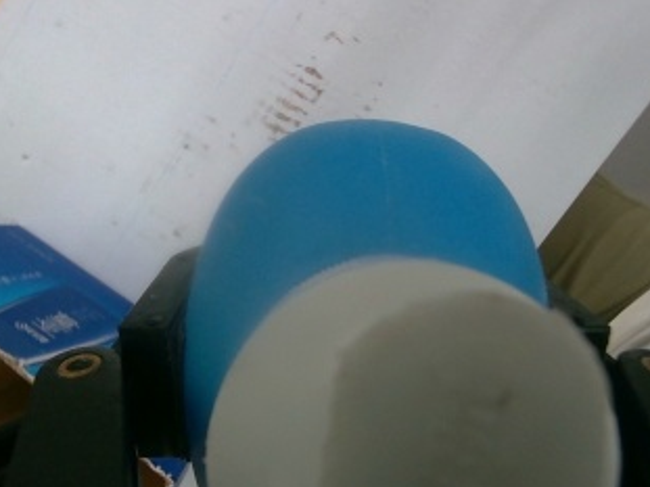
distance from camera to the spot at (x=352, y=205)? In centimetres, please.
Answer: 8.3 centimetres
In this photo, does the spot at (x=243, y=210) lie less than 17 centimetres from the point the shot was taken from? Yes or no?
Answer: yes
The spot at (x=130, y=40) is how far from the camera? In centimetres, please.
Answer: 38.3 centimetres
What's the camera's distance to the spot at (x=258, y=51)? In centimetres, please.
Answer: 38.2 centimetres
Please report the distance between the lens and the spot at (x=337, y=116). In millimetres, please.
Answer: 384 millimetres
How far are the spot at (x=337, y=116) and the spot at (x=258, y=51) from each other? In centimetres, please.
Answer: 8.7 centimetres
